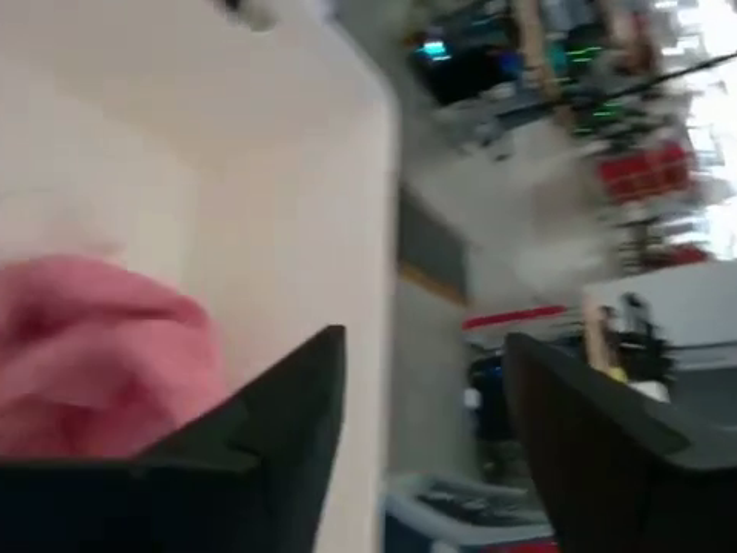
Given 77 cm, is the spot at pixel [340, 323] nearer the camera than that? Return a boolean.
Answer:
true
The spot at pixel [16, 57] — depth? Roughly is fine.
Answer:
35 cm
Looking at this photo, what's the depth of the spot at pixel [106, 154]? Roughly is fine.
Answer:
40 cm
So how much further back is the spot at pixel [641, 375] than the spot at pixel [22, 132], then? Roughly is fine.
Answer:
186 cm
At what distance from the camera does the spot at pixel [630, 321] appear? Roughly is fine.
Answer:
240 cm
Straight-line distance, the spot at pixel [22, 132] to the spot at pixel [340, 323]? Roughly is fine.
Answer:
26 cm
Could you estimate how far the spot at pixel [654, 358] is from the camera? Roughly is fine.
Answer:
229 cm
